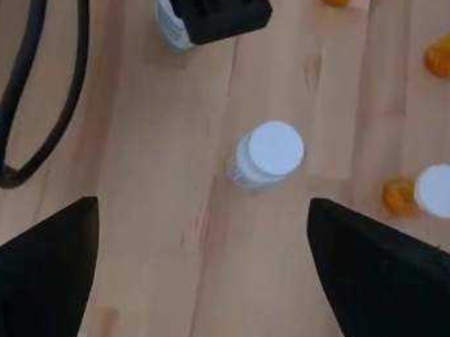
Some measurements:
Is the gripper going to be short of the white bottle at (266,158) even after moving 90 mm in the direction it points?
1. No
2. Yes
2
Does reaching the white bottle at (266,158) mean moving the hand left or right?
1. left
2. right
2
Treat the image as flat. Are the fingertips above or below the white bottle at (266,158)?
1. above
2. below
2
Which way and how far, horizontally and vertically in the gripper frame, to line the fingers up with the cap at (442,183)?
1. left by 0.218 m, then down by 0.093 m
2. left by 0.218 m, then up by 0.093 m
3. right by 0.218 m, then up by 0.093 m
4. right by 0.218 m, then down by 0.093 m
4
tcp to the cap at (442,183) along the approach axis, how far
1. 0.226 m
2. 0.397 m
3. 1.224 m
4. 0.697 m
1
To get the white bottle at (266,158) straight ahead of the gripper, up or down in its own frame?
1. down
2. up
1
